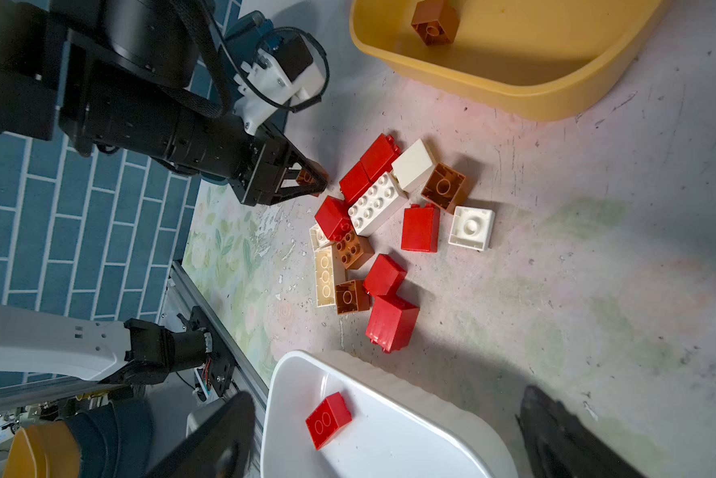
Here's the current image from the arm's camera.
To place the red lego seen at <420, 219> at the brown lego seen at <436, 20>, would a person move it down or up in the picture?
up
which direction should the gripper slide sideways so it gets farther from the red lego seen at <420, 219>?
left
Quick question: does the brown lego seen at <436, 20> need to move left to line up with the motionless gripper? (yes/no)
Yes
